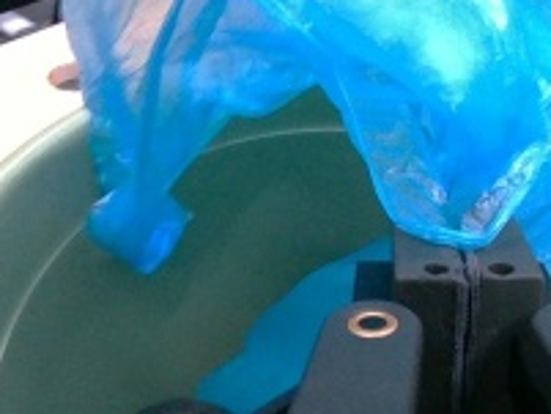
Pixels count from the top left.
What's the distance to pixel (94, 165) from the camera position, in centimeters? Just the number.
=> 18.9
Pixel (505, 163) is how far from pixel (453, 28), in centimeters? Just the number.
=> 2.6
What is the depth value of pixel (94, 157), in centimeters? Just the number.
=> 18.7
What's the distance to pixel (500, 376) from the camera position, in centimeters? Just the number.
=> 8.1
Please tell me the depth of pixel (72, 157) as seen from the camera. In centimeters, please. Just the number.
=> 18.4
